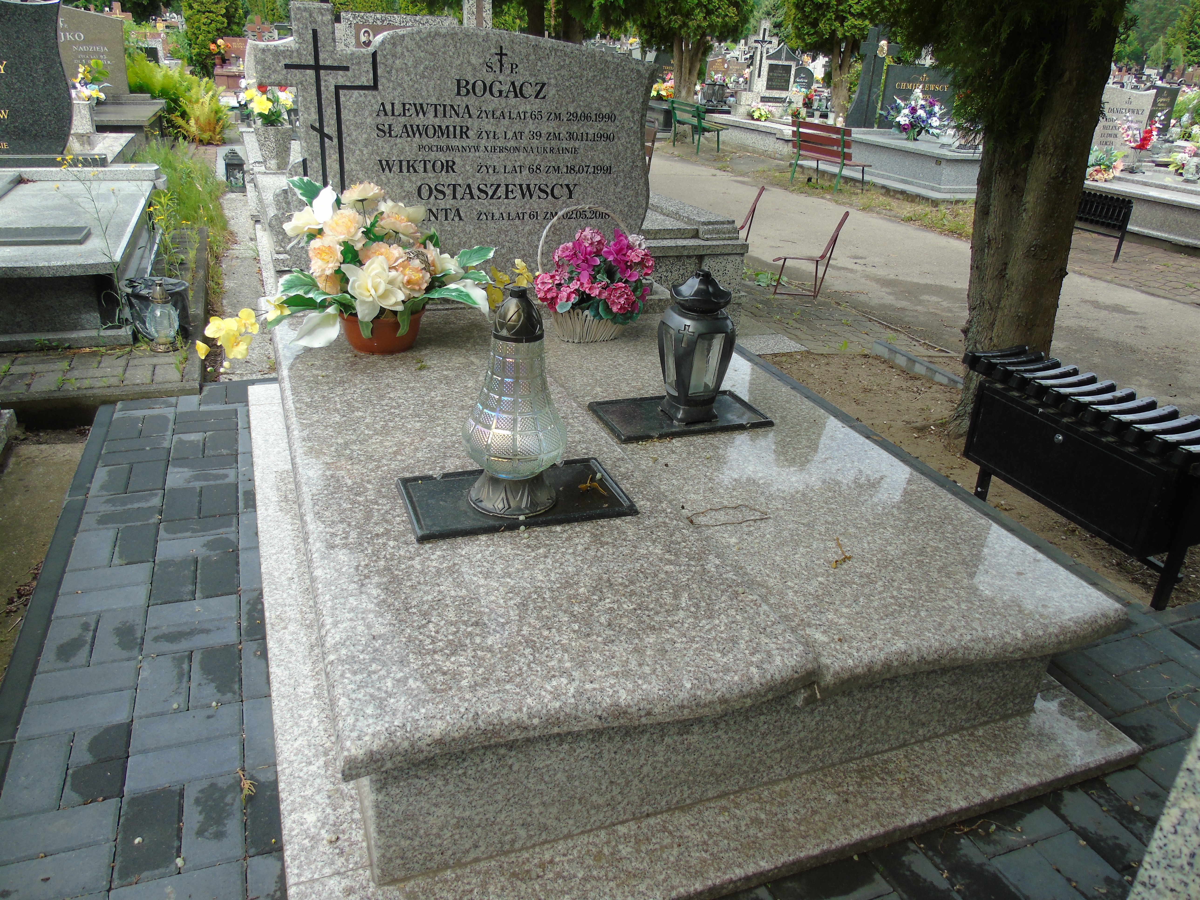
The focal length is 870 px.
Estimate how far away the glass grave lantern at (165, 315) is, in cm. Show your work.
Edge pixels: (158, 279), (165, 352)
Physical span ~ 29.3 cm
Span in pixels = sqrt((165 - 158)**2 + (352 - 279)**2) = 73 px
Depth = focal length * physical span / span in pixels = 870 * 29.3 / 73 = 349.2 cm
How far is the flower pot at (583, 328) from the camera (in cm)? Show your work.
Edge pixels: (555, 328), (625, 325)
Physical span ~ 25.7 cm
Span in pixels = sqrt((625 - 555)**2 + (328 - 325)**2) = 70 px
Depth = focal length * physical span / span in pixels = 870 * 25.7 / 70 = 319.4 cm
